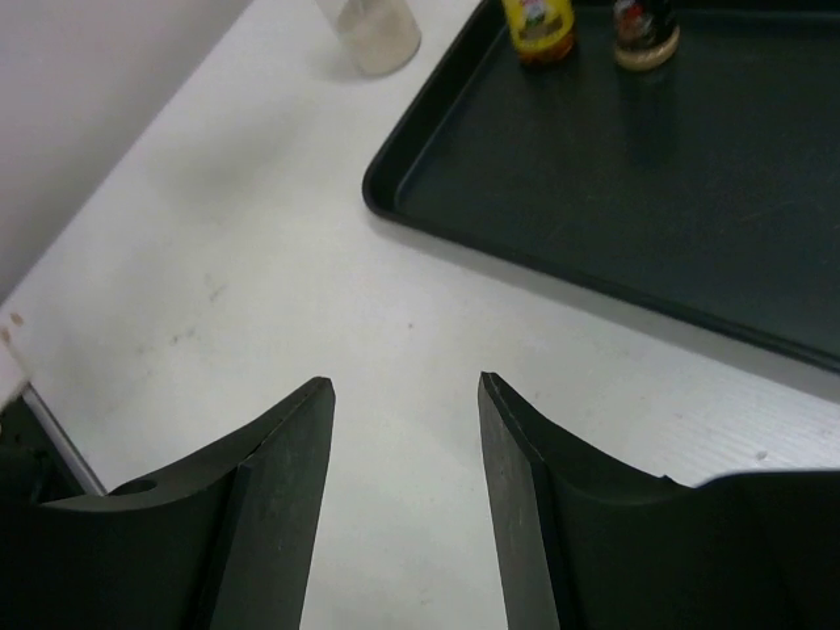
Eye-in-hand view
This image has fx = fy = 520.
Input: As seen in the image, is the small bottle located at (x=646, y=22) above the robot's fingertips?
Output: Yes.
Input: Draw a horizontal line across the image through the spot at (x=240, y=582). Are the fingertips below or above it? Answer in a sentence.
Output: In the image, the fingertips are above the spot at (x=240, y=582).
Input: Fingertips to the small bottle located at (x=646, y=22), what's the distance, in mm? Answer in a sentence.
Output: The Euclidean distance from the gripper fingertips to the small bottle located at (x=646, y=22) is 296mm.
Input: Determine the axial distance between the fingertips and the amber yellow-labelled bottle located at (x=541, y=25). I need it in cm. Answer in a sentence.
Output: The fingertips would draw even with the amber yellow-labelled bottle located at (x=541, y=25) after a forward move of 29.7cm.
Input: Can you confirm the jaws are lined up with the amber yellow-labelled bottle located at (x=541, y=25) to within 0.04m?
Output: No.
